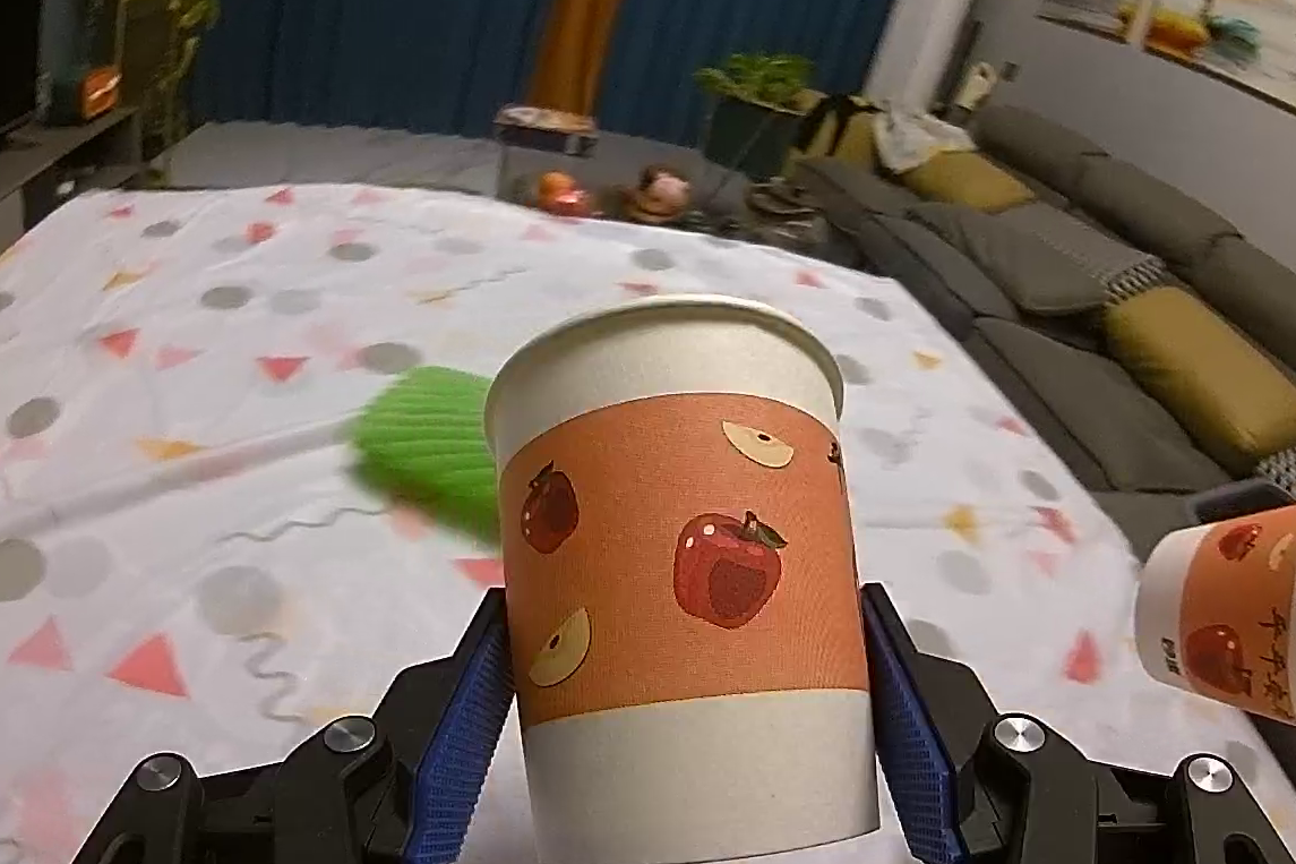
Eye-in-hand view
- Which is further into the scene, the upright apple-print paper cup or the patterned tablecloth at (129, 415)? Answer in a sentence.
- The patterned tablecloth is the farther one.
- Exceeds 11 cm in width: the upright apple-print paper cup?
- No.
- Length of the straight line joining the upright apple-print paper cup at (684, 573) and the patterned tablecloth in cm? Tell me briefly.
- Just about 30.0 cm.
